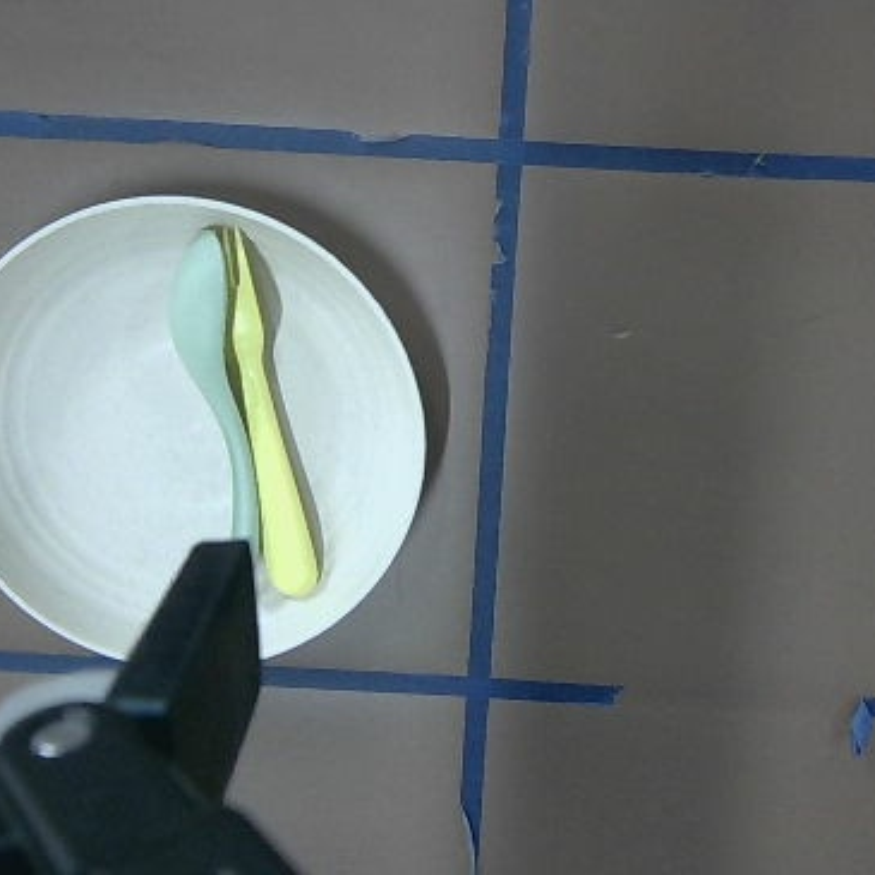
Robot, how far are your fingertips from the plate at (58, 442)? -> Roughly 38.0 centimeters
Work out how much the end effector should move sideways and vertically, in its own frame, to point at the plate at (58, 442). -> Left by 21.1 centimeters / down by 8.9 centimeters
